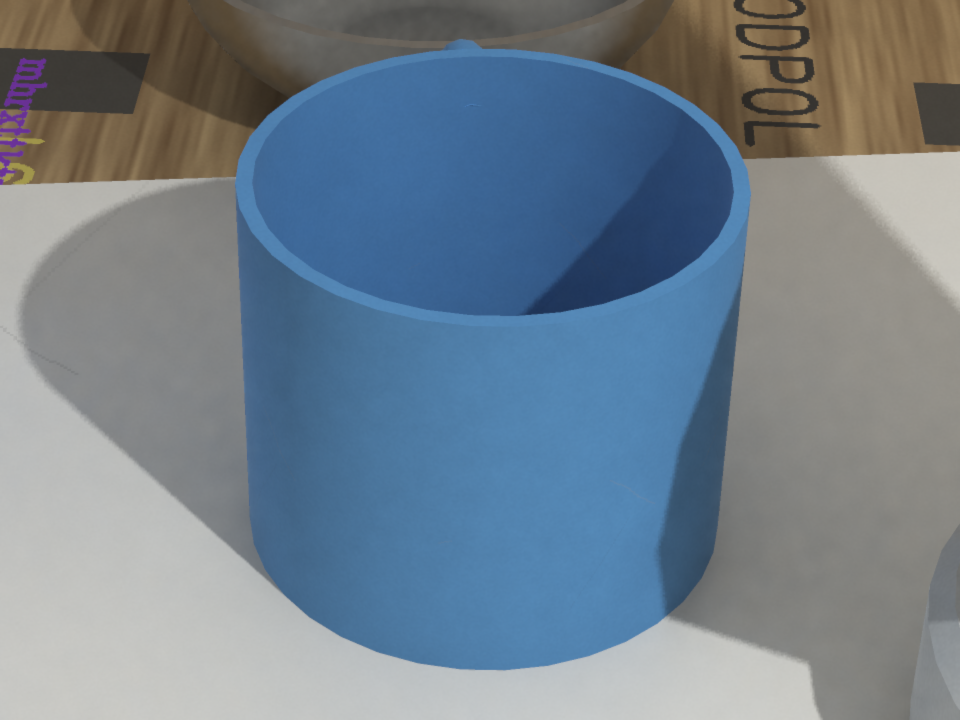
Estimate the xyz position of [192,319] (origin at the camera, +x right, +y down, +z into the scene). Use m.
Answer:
(-0.062, -0.009, 0.543)

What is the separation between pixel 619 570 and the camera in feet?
1.486

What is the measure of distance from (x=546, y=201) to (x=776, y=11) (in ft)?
0.606

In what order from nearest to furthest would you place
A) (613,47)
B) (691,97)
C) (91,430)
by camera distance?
(91,430), (613,47), (691,97)

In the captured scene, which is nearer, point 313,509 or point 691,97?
point 313,509

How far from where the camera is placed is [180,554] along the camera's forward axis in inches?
18.97

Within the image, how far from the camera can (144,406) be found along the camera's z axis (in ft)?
1.701

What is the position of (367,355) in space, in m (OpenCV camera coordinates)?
(-0.019, -0.001, 0.422)

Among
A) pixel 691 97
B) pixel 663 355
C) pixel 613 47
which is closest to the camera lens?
pixel 663 355

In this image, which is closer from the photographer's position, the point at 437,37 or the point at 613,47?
the point at 613,47

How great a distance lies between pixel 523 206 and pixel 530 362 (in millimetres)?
91

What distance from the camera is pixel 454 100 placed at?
0.488 metres

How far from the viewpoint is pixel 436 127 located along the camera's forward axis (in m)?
0.491

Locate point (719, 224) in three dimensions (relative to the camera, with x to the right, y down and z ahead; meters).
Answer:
(0.044, -0.025, 0.464)

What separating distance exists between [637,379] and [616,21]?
0.163m

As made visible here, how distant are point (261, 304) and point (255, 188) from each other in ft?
0.083

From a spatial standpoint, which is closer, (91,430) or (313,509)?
(313,509)

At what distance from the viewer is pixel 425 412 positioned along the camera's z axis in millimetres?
425

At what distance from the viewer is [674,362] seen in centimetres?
43.2

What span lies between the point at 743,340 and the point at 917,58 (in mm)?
138

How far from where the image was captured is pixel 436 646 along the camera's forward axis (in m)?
0.456

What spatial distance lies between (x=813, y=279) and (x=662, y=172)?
0.091m

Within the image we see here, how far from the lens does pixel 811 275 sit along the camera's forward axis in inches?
22.11
